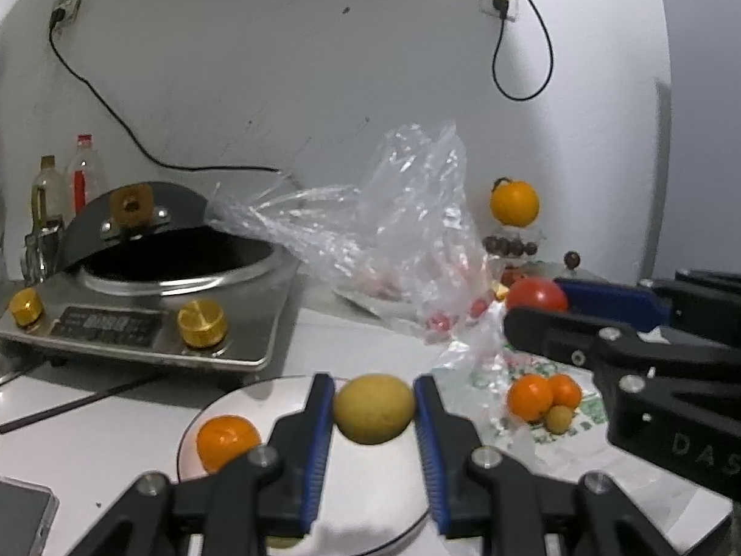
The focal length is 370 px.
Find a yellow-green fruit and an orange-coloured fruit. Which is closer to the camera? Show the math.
Yellow-green fruit: pixel (374, 407), depth ≈ 10.5 cm
Orange-coloured fruit: pixel (226, 437), depth ≈ 20.9 cm
Compare the depths: 10.5 < 20.9
Closer: yellow-green fruit
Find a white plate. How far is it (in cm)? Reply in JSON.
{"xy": [374, 500], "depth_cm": 21.7}
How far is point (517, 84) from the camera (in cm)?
69.0
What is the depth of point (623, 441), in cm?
6.8
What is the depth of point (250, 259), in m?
0.420
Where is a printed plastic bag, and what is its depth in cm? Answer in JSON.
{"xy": [395, 242], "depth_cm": 44.8}
